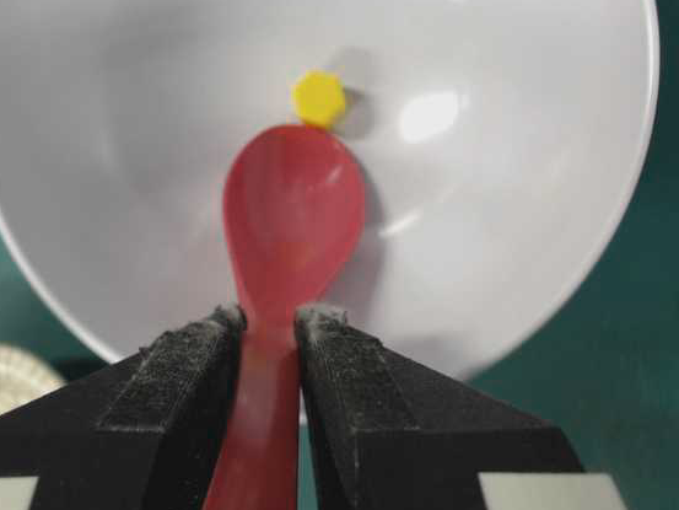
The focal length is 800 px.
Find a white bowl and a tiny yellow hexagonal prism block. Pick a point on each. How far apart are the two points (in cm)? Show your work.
White bowl: pixel (113, 170), depth ≈ 21.2 cm
Tiny yellow hexagonal prism block: pixel (319, 100), depth ≈ 21.0 cm
Gap across the image ≈ 5.8 cm
Depth gap = 21.2 - 21.0 = 0.2 cm
Distance = sqrt(gap across the image^2 + depth gap^2) = sqrt(5.8^2 + 0.2^2) = 5.8 cm
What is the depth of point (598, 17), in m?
0.172
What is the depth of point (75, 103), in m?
0.206
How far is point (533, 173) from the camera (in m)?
0.189
